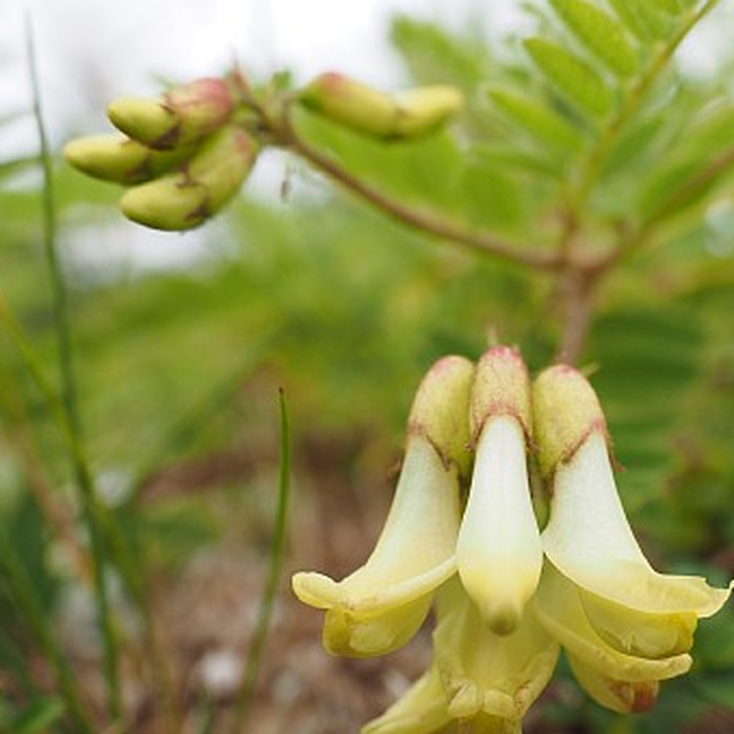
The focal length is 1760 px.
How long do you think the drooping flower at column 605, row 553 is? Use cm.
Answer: 2.7 cm
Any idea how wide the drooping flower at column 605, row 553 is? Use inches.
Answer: 0.6 in
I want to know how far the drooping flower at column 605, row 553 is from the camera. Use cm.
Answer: 13.8 cm
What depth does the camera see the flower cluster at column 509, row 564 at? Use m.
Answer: 0.132 m
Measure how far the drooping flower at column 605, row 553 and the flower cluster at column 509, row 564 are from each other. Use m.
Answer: 0.009 m
